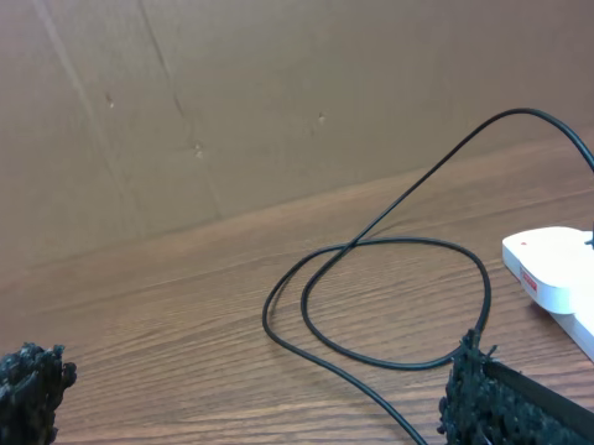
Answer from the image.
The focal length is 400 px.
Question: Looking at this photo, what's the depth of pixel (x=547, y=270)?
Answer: Pixel (x=547, y=270) sits about 0.297 meters away.

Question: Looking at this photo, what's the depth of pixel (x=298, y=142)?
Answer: Pixel (x=298, y=142) sits about 0.603 meters away.

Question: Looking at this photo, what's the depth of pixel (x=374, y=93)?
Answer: Pixel (x=374, y=93) sits about 0.572 meters away.

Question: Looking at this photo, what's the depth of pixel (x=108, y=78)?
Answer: Pixel (x=108, y=78) sits about 0.559 meters away.

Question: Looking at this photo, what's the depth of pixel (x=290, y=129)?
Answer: Pixel (x=290, y=129) sits about 0.594 meters away.

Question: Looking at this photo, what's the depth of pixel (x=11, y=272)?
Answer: Pixel (x=11, y=272) sits about 0.701 meters away.

